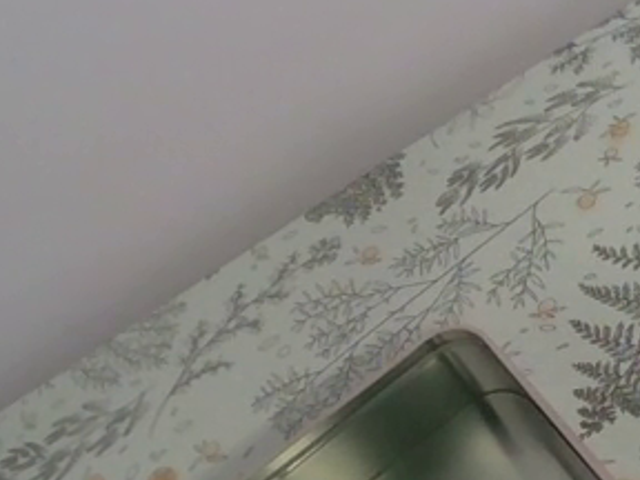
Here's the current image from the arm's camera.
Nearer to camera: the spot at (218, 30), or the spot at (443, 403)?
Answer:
The spot at (443, 403).
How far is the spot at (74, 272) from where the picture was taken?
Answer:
Approximately 49.9 cm.
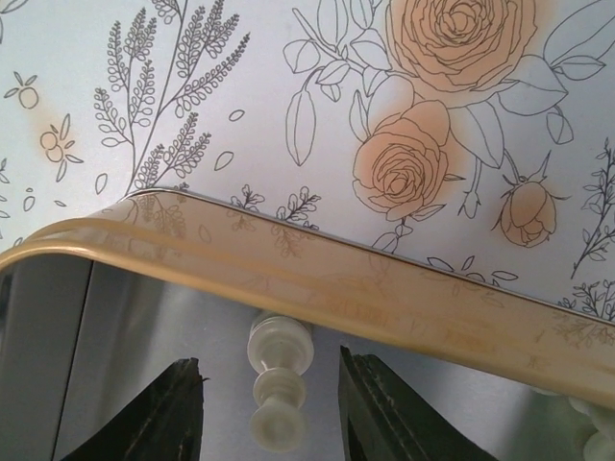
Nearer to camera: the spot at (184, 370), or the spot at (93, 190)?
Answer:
The spot at (184, 370).
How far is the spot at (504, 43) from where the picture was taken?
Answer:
Approximately 11.3 cm.
